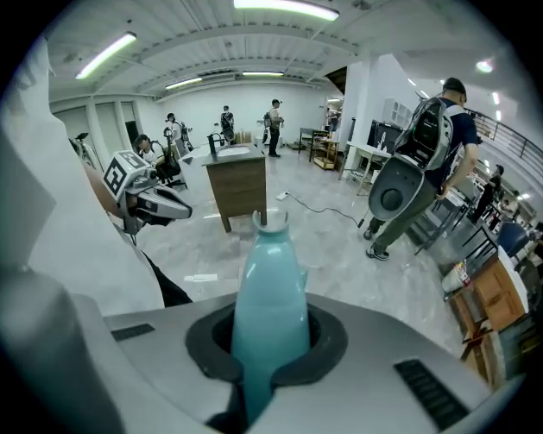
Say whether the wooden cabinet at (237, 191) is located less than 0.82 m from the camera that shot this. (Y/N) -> N
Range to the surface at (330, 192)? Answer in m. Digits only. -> 2.08
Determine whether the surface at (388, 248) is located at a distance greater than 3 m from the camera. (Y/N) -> N
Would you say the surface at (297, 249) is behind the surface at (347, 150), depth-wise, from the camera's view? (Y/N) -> N
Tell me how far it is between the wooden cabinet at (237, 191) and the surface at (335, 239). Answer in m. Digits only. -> 1.10
